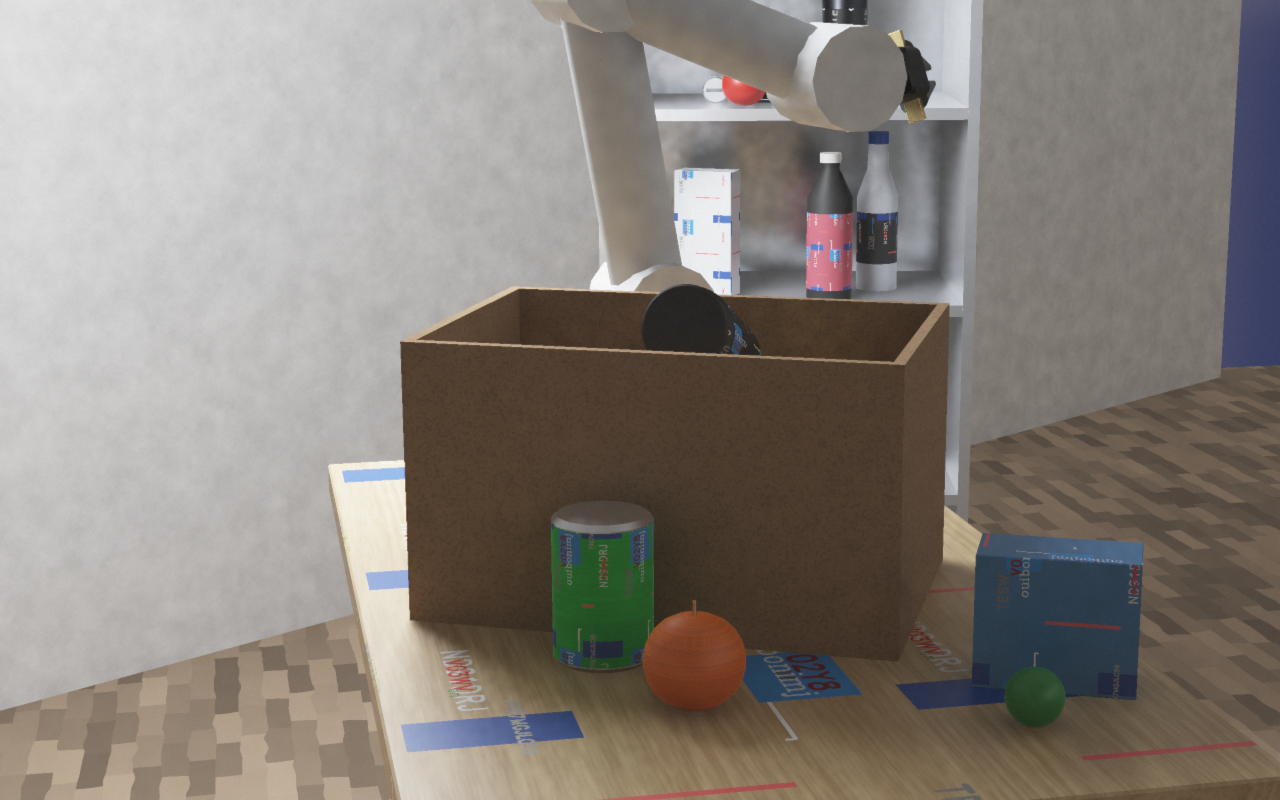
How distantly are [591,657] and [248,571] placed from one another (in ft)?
8.717

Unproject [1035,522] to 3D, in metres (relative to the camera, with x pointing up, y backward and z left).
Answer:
(-0.292, -4.814, -0.942)

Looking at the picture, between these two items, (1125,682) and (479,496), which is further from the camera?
(479,496)

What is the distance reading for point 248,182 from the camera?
3.853m

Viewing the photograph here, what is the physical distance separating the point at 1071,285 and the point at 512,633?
4.470 meters

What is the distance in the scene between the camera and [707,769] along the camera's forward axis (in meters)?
1.278

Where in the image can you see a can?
(602,585)

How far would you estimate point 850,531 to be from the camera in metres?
1.457

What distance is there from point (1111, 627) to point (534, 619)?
1.418ft

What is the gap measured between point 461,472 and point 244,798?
1.916 meters

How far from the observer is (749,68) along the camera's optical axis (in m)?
1.836

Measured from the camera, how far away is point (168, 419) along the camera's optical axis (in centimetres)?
381.3

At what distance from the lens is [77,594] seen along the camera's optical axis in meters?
3.738

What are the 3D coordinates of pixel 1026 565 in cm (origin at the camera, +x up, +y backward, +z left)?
(-11.4, -138.8, -26.5)

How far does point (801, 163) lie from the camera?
3129 millimetres

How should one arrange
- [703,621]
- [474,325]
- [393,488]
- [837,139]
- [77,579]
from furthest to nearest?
[77,579], [837,139], [393,488], [474,325], [703,621]

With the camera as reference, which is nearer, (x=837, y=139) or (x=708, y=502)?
(x=708, y=502)

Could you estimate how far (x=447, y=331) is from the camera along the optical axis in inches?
62.59
